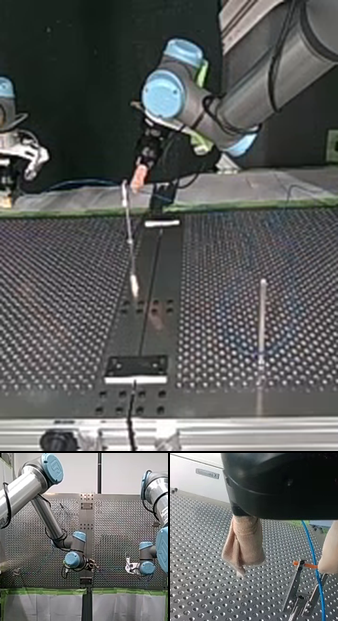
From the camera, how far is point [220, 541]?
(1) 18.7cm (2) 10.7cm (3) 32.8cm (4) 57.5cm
(4) 57.5cm
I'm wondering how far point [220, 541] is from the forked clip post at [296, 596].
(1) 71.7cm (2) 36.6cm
(2) 36.6cm
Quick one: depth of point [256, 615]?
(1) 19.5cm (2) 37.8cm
(2) 37.8cm
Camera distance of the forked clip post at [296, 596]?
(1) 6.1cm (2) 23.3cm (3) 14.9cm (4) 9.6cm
(2) 23.3cm
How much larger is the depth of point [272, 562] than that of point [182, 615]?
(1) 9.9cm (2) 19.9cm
(2) 19.9cm
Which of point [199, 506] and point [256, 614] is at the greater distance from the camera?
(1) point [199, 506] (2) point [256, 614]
(1) point [199, 506]
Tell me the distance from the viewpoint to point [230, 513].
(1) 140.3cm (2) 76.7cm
(2) 76.7cm
